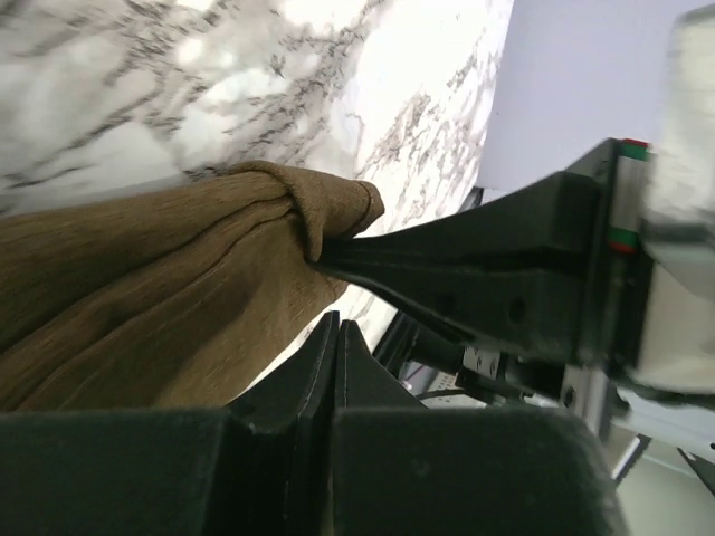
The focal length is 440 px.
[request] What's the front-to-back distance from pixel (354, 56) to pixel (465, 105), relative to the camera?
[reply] 0.24 m.
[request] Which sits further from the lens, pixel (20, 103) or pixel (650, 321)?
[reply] Pixel (650, 321).
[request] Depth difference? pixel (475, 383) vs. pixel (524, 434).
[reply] 0.44 m.
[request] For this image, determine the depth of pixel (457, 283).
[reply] 0.14 m.
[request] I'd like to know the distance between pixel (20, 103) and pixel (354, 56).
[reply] 0.15 m.
